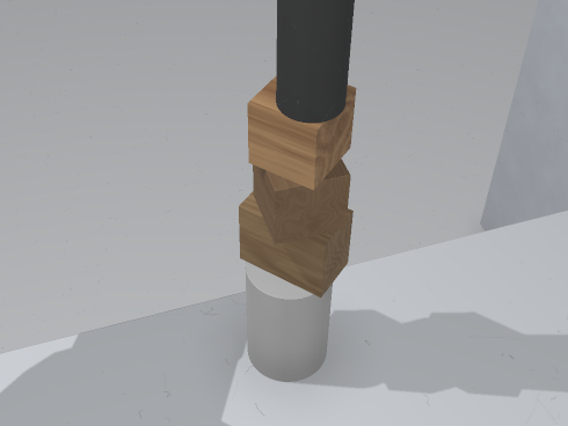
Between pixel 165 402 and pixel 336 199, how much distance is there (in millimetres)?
184

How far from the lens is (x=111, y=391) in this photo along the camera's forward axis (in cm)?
52.7

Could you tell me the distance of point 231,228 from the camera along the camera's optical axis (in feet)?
5.850

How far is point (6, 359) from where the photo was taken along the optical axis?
0.543 metres

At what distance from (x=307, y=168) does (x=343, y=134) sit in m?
0.029

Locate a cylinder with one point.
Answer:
(312,37)

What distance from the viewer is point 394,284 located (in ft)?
1.949

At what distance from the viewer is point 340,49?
1.212 feet

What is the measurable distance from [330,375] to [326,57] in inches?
9.58

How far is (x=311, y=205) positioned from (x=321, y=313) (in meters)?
0.092

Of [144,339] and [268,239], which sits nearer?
[268,239]

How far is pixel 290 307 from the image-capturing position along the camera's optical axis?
48.1 centimetres

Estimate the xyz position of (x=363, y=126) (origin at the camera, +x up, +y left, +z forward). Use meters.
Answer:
(0.208, -0.191, 2.029)

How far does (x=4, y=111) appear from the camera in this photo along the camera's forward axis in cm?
205.2

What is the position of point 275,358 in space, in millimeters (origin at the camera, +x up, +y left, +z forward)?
(-90, 5, 518)

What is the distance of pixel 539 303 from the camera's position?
58.4 centimetres

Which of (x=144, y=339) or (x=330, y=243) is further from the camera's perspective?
(x=144, y=339)

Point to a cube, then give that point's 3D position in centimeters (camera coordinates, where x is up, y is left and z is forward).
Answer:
(297, 140), at (3.5, -0.6, 40.1)
